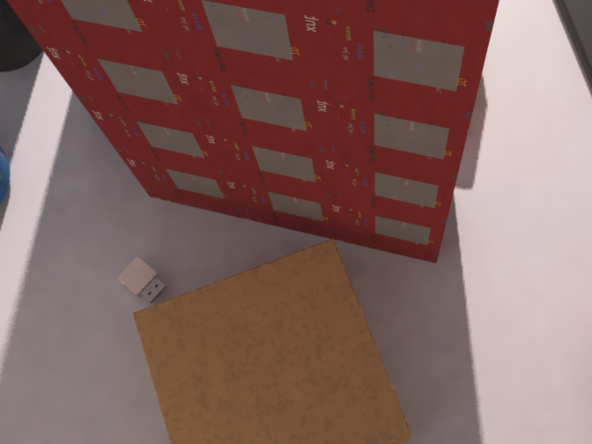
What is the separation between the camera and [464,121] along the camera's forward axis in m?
0.316

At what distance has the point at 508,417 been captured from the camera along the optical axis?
46.4 centimetres

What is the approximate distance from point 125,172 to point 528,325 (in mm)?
269

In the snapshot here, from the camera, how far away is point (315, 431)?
433 millimetres

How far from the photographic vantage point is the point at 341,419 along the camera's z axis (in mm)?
434

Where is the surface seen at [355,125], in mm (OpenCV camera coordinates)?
(25, -40, 345)

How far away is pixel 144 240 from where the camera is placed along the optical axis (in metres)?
0.519

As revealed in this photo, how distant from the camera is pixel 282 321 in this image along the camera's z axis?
454 millimetres

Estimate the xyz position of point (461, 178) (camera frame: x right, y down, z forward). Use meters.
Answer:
(0.103, -0.027, 0.513)

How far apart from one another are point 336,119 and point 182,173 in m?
0.148

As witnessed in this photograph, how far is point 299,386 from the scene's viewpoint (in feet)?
1.449

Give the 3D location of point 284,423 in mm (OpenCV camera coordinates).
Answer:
(-6, 107, 436)

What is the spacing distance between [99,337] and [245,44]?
26.0 cm

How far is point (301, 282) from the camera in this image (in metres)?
0.460

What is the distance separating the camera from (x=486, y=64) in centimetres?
53.8
